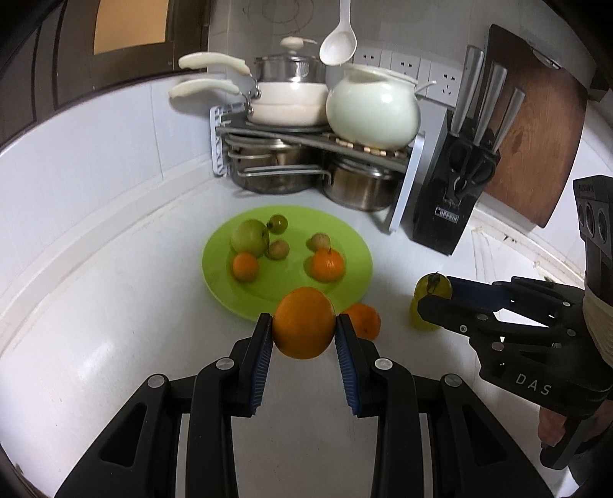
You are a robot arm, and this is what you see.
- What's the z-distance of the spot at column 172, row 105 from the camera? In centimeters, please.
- around 32.2 cm
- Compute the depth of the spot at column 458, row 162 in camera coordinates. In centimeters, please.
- around 26.0 cm
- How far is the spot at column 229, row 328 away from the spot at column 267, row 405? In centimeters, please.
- around 9.3 cm
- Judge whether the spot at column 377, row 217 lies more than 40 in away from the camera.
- no
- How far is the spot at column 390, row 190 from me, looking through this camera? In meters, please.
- around 0.408 m
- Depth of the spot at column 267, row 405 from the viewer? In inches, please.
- around 7.2 in
